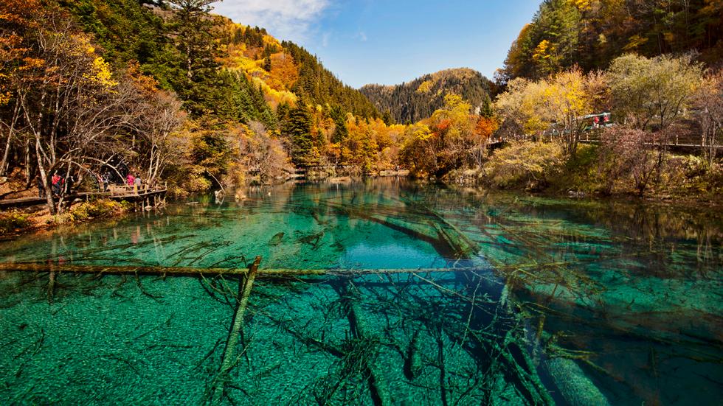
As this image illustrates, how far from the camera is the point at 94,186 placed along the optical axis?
20.8 meters

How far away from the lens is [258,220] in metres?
17.5

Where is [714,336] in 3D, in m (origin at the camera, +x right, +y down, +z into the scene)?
(6.28, 2.38, 5.45)

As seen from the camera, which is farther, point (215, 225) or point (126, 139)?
point (126, 139)

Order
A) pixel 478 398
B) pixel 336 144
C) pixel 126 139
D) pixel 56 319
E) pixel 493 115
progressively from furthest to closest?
pixel 336 144, pixel 493 115, pixel 126 139, pixel 56 319, pixel 478 398

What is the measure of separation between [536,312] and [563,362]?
1.63 m

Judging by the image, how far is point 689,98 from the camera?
18.9 m

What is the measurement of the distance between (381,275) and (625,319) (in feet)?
17.9

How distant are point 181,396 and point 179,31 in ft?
119

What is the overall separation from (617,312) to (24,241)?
19496 mm

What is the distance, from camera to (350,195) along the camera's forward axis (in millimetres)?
29891

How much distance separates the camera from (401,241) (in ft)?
42.3

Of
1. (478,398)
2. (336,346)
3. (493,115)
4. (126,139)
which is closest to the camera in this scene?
(478,398)

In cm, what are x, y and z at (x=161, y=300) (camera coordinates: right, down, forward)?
(-491, 239, 752)

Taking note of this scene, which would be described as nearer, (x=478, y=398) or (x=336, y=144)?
(x=478, y=398)

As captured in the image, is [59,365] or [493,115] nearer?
[59,365]

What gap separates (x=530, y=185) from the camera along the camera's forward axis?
2884 centimetres

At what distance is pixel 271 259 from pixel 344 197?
17.8 m

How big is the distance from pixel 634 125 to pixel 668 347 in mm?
22893

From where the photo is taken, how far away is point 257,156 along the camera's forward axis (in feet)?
152

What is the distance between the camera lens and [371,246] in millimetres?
12211

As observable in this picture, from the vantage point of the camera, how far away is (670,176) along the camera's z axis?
2038cm

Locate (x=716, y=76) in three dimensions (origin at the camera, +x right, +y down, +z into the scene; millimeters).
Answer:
(26978, -9637, 23281)
